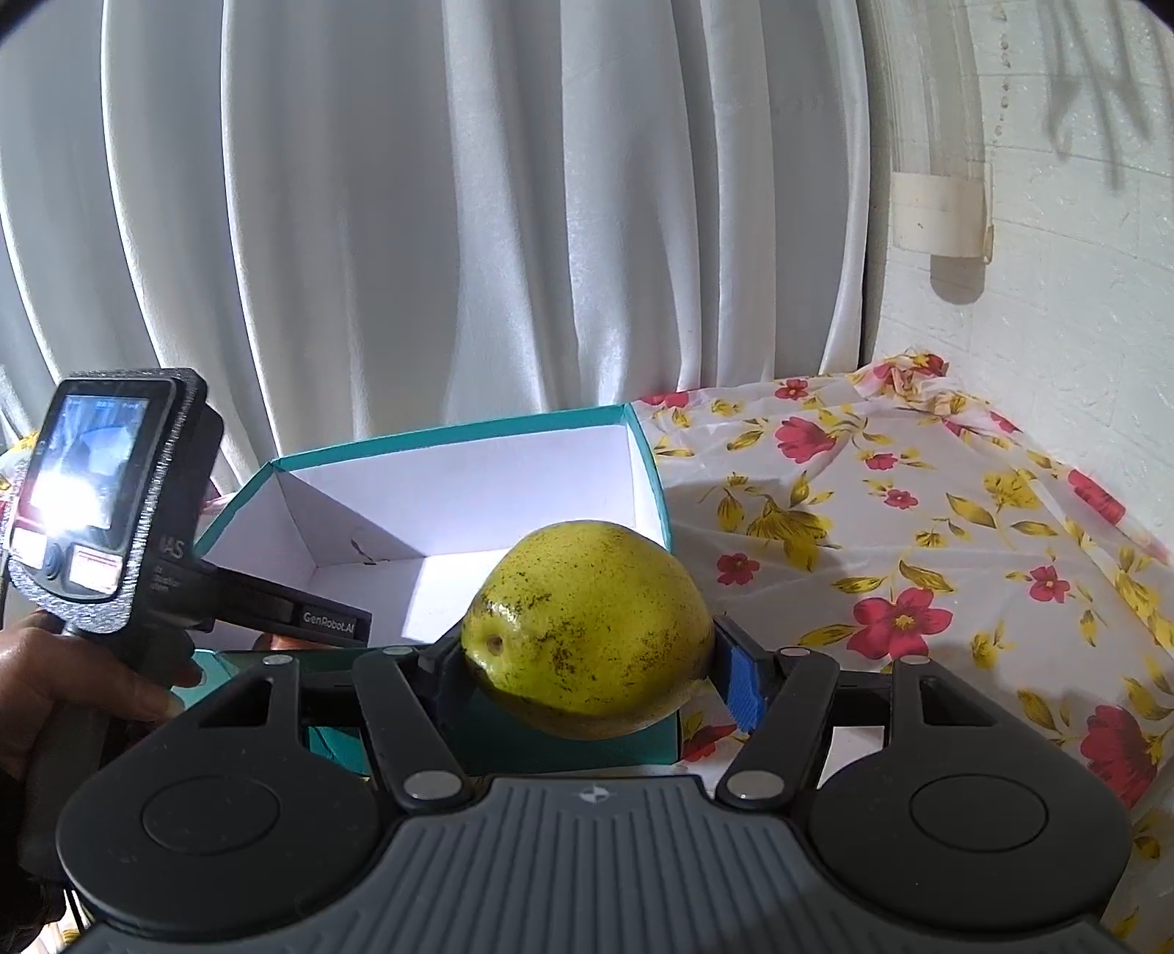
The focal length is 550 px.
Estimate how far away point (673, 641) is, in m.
0.11
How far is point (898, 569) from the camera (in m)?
0.35
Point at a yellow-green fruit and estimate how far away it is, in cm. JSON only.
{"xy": [588, 628], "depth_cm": 10.4}
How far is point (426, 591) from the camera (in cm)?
39.7
